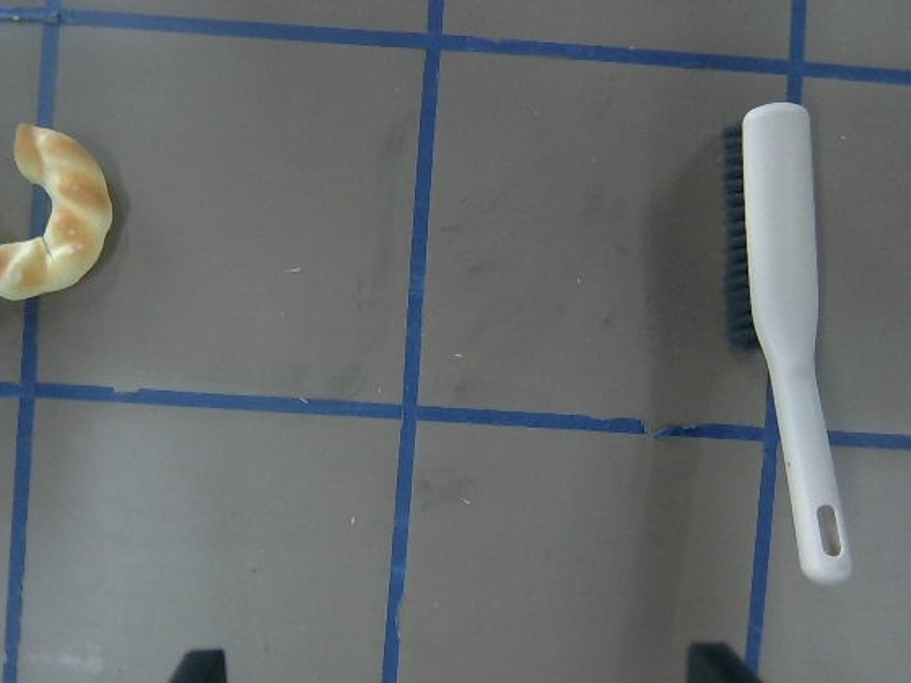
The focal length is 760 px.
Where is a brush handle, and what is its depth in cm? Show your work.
Pixel: (775, 130)
Edge pixels: (770, 105), (814, 580)
Apparent span = √((814 − 770)² + (580 − 105)²) = 477 px
Physical span ≈ 27.2 cm
Depth = focal length × physical span / apparent span = 760 × 27.2 / 477 = 43.3 cm
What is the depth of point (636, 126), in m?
0.487
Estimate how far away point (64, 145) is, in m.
0.462
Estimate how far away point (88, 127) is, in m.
0.481
